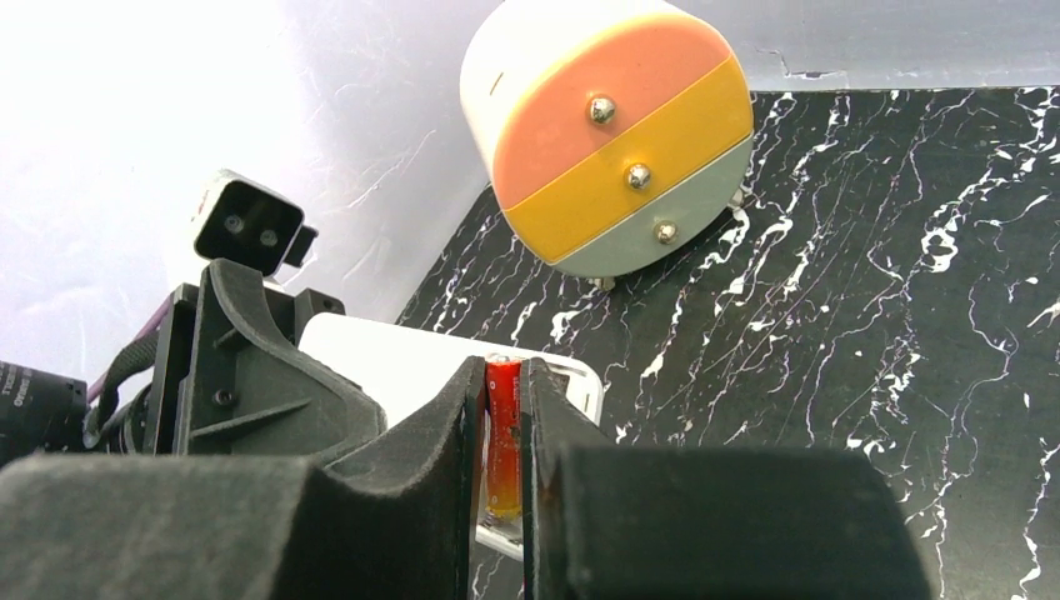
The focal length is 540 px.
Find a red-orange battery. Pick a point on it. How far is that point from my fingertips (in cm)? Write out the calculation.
Where the fingertips would meet: pixel (502, 370), depth ≈ 14.9 cm
Red-orange battery: pixel (501, 368), depth ≈ 13.9 cm
Forward = object depth - fingertip depth = 13.9 - 14.9 = -1.0 cm
Right of the fingertips ≈ 0.0 cm
Down from the fingertips ≈ -0.2 cm
Distance = √(forward² + right² + down²) = √((-1.0)² + 0.0² + (-0.2)²) = 1.0 cm
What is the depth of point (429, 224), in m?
0.781
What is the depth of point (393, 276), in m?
0.762
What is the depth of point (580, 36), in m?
0.394
